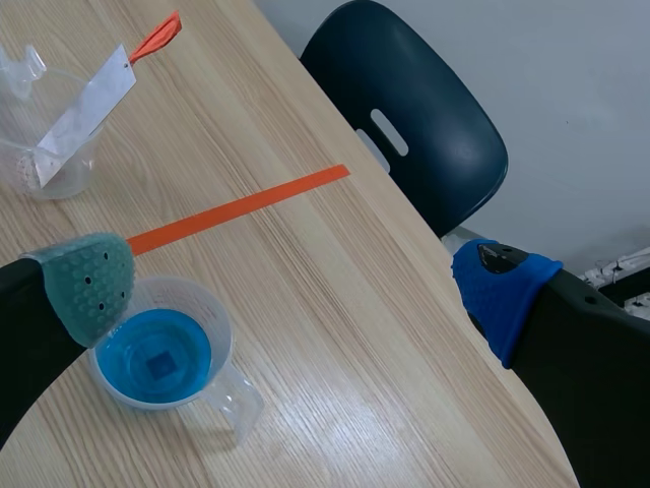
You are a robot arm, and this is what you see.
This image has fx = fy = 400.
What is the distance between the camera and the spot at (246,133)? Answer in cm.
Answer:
51.6cm
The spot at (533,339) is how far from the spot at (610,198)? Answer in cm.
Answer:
159.9cm
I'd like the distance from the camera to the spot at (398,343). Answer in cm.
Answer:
46.0cm
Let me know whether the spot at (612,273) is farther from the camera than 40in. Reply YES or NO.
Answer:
YES
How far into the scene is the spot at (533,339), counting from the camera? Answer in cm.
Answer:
8.7cm
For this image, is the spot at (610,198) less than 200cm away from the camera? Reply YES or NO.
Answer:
YES
